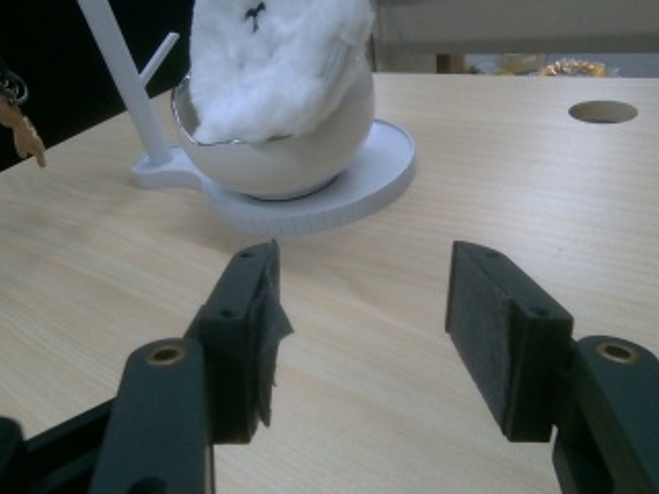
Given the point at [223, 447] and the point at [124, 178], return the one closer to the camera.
The point at [223, 447]
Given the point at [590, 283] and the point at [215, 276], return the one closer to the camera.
The point at [590, 283]
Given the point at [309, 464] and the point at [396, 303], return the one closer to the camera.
The point at [309, 464]
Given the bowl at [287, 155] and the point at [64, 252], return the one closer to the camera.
The bowl at [287, 155]
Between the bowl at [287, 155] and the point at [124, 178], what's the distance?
9.1 inches
